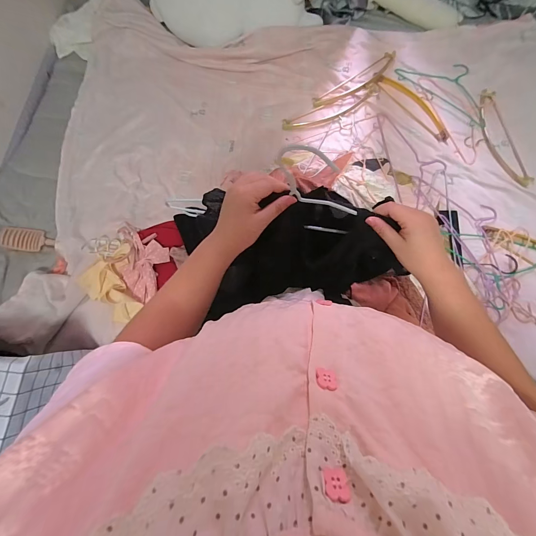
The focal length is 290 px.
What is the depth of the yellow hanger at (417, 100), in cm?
106.6
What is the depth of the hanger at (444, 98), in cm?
108.5
